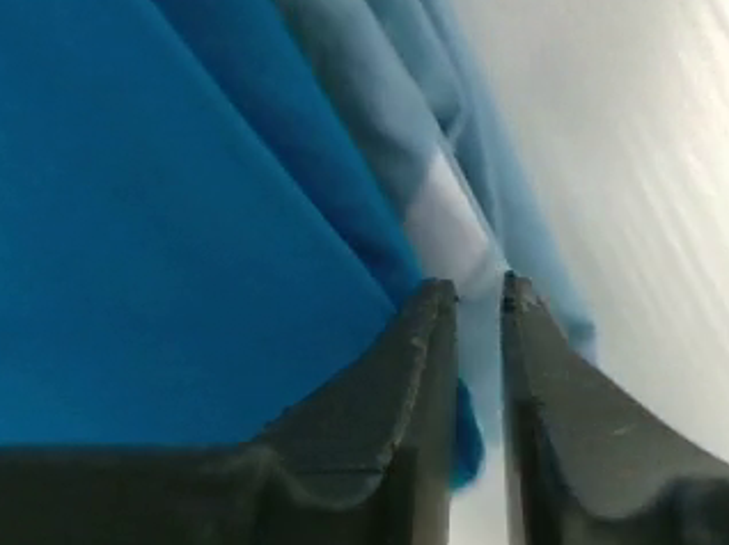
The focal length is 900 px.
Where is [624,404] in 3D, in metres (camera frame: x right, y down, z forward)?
(0.027, 0.014, 0.091)

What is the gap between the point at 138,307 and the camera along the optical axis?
14.5cm

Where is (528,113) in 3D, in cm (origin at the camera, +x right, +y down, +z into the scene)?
(3.2, -3.1, 16.9)

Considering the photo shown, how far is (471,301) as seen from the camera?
15.3cm

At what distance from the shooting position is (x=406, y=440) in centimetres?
8.4

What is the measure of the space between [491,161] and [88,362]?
78mm

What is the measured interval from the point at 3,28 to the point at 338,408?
0.259 ft

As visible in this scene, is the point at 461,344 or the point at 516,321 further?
the point at 461,344

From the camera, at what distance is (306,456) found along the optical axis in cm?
8.0

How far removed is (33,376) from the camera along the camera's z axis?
153 millimetres

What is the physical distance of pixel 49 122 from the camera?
13.6 centimetres

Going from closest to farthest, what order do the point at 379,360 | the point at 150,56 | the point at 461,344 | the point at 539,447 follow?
the point at 539,447
the point at 379,360
the point at 150,56
the point at 461,344

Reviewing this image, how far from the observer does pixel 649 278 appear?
0.179 meters

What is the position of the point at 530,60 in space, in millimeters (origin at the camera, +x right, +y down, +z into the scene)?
(31, -40, 164)

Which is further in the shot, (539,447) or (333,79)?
(333,79)

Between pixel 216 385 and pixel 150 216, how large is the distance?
29mm

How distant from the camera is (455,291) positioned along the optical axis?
0.154 meters

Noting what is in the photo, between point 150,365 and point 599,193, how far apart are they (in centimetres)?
8.9

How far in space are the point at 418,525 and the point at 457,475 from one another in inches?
2.15

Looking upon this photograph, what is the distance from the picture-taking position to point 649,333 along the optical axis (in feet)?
0.609

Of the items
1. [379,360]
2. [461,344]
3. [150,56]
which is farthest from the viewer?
[461,344]

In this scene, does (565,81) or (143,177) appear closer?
(143,177)

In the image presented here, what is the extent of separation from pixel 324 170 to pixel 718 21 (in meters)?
0.076
